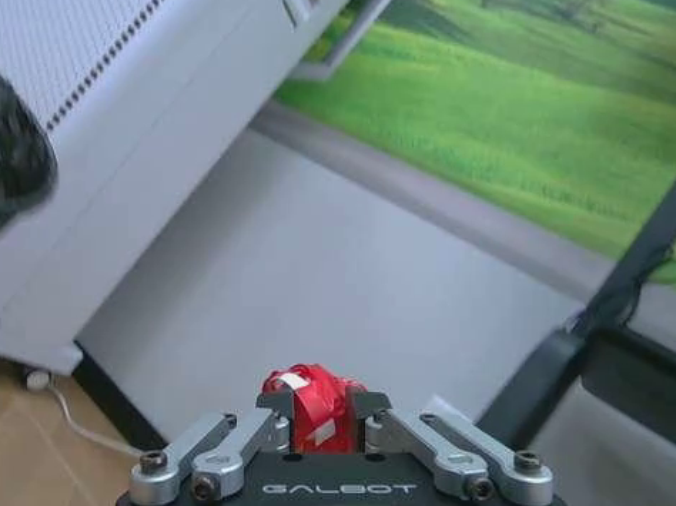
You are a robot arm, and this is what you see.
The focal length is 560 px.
Q: Which is further off, the surface at column 605, row 251 or the surface at column 287, row 109?
A: the surface at column 287, row 109
Q: is the surface at column 482, row 156 behind the surface at column 47, row 258 depth-wise
A: yes
Q: What distance is the surface at column 603, row 225 from the camera at, in inches?
A: about 37.8 inches
Q: Less than 80 inches from the camera: is that where the surface at column 402, row 214 is?
A: yes
Q: The surface at column 371, row 62 is how far from the camera, in inches?
A: about 50.2 inches
